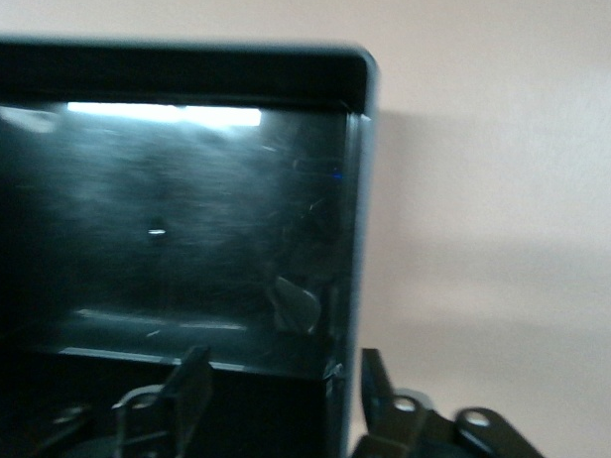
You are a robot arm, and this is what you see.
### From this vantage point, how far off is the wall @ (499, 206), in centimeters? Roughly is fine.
Roughly 29 cm.

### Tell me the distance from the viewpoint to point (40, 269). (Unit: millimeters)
327 mm from the camera.

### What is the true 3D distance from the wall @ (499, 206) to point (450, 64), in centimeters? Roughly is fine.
Roughly 11 cm.

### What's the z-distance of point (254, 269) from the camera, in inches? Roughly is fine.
12 in.

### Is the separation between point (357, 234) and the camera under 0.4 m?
Yes.

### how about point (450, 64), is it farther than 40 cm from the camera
No.

